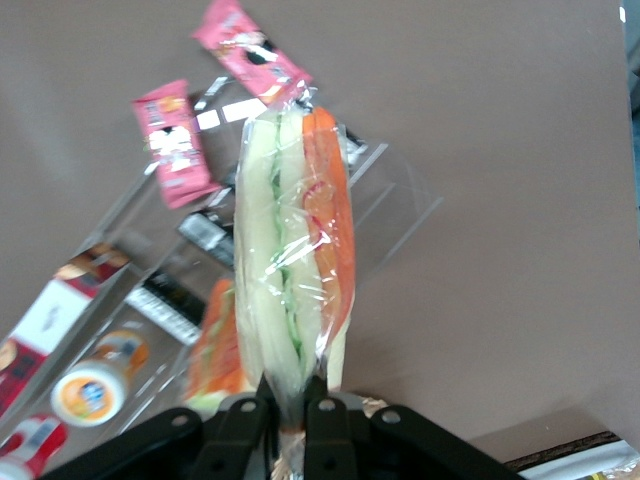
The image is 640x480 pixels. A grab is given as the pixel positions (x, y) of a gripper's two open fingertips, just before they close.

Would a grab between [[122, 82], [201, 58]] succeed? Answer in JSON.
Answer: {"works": false, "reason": "misses"}

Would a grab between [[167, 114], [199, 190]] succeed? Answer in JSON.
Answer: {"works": false, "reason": "too_narrow"}

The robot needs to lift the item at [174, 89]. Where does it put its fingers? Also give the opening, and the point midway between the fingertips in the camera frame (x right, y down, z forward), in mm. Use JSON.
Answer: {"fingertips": [[142, 147], [220, 146]], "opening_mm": 85, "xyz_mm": [-157, -103, 424]}

